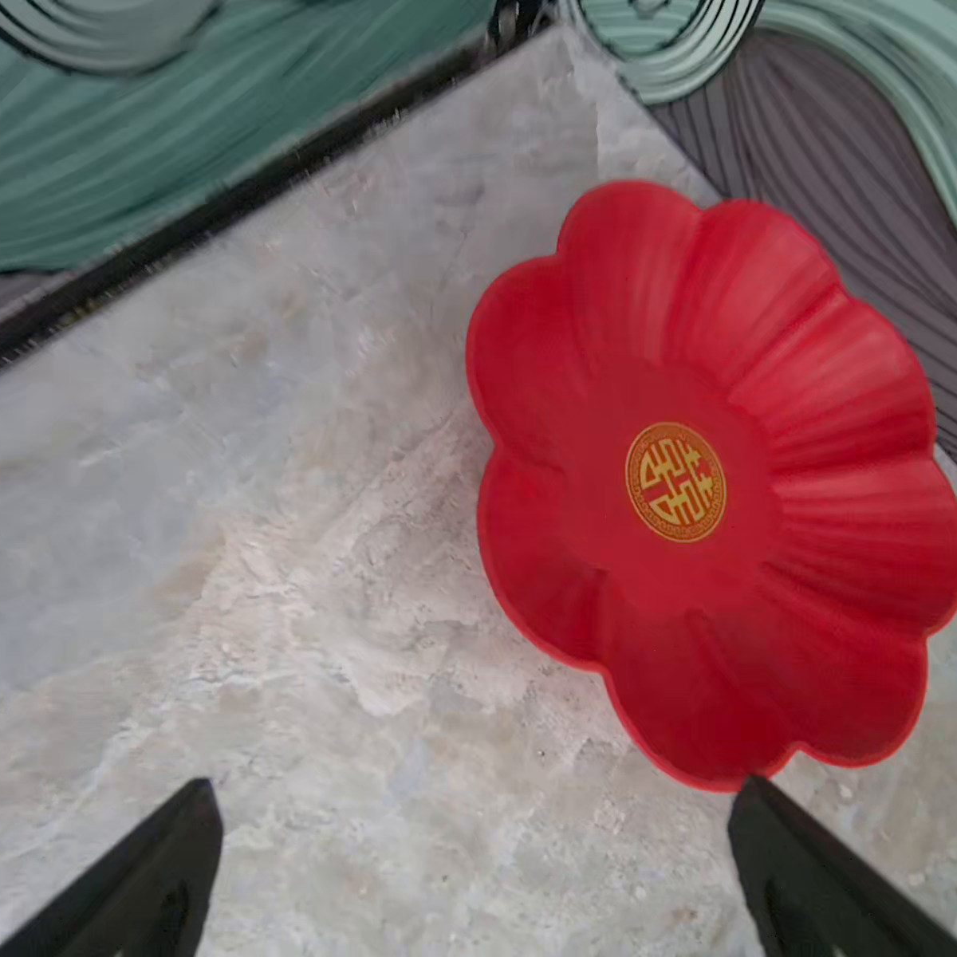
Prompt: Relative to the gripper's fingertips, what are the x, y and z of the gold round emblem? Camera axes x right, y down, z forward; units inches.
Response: (4.2, -2.3, 7.5)

